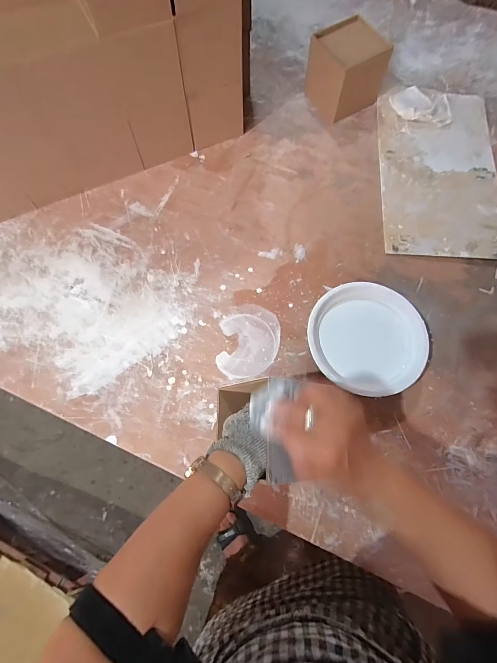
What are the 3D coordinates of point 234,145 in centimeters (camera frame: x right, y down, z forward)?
(-3.0, -38.3, 66.4)

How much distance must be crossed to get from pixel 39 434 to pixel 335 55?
139.4cm

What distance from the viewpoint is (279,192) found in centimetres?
62.6

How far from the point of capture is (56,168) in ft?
1.87

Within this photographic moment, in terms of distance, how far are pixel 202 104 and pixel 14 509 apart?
4.365 ft

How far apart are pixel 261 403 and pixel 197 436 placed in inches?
7.46

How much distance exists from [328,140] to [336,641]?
0.79 metres

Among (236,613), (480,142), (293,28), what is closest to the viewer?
(236,613)

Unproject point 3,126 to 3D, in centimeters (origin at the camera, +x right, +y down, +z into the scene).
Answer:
(-36.7, -30.7, 48.1)

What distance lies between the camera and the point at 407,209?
611mm

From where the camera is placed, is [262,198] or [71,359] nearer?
[71,359]

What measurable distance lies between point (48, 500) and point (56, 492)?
35mm

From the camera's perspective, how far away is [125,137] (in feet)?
1.87

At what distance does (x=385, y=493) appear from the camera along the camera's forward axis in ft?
0.95

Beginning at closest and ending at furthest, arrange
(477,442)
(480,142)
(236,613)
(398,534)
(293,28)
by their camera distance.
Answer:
(398,534) < (477,442) < (236,613) < (480,142) < (293,28)

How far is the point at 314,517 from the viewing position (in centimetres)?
44.4

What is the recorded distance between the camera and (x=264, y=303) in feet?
1.80

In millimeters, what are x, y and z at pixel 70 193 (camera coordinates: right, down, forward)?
(-344, -267, 620)

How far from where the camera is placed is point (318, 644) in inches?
12.57

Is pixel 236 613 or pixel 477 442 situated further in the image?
pixel 236 613

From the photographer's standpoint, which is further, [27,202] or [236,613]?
[27,202]

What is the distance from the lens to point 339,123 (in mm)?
677

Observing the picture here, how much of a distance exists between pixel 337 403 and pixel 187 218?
461mm
